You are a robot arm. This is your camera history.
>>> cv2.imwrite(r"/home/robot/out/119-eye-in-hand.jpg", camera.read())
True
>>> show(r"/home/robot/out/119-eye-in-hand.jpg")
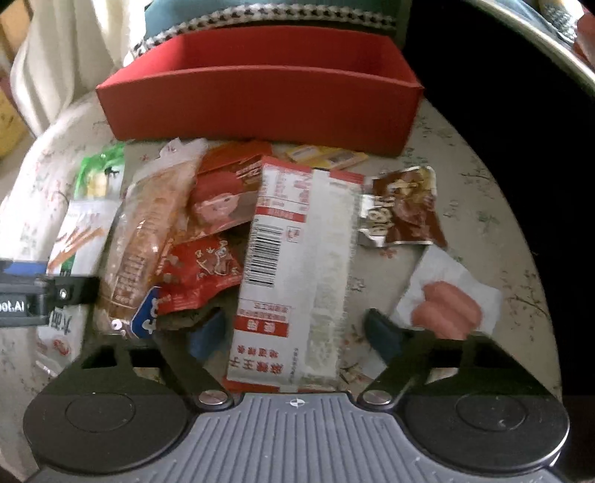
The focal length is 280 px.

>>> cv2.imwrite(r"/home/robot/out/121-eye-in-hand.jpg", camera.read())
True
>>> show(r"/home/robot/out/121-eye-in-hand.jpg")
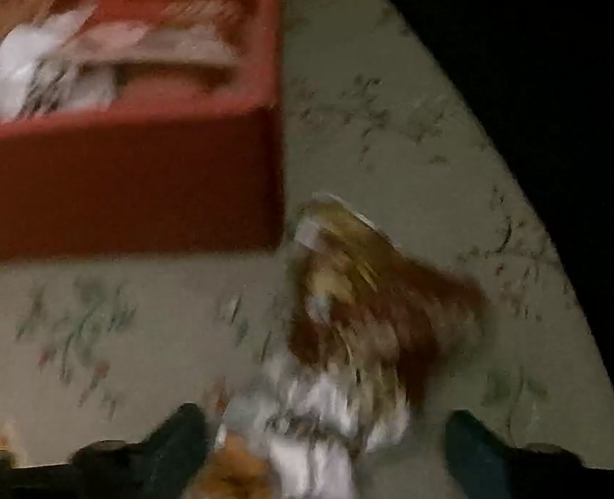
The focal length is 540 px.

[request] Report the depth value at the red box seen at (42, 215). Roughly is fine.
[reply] 154 mm
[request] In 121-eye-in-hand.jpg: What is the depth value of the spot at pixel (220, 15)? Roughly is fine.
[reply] 212 mm
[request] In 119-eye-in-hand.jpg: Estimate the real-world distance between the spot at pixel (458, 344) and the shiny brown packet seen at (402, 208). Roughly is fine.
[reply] 116 mm
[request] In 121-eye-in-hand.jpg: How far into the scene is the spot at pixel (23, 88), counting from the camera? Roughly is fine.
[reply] 189 mm
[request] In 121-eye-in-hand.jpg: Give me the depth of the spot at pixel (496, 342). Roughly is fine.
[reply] 166 mm
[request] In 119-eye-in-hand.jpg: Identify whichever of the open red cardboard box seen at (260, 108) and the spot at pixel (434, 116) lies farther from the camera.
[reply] the spot at pixel (434, 116)
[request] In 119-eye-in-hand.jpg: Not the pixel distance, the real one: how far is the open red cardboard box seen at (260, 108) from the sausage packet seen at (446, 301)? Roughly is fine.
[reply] 190 mm
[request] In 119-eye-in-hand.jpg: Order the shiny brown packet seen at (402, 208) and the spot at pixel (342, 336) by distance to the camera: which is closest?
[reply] the spot at pixel (342, 336)
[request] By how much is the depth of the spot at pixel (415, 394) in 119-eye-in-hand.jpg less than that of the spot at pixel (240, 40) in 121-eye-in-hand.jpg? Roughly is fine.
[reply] 152 mm
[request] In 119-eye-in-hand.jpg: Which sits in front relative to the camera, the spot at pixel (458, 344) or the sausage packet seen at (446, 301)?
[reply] the spot at pixel (458, 344)
